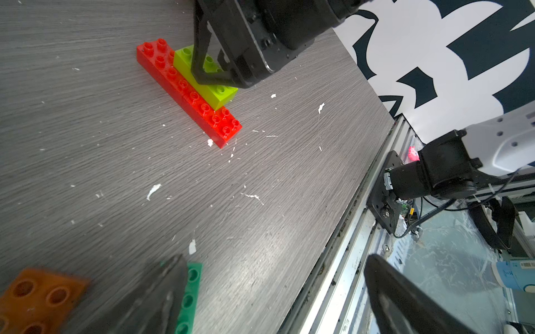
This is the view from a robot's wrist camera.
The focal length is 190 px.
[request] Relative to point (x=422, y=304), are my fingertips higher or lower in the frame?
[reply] Higher.
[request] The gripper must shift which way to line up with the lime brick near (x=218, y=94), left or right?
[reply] Left.
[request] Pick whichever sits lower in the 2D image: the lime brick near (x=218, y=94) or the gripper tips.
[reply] The gripper tips.
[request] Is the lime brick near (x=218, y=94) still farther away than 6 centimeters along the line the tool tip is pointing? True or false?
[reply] True.
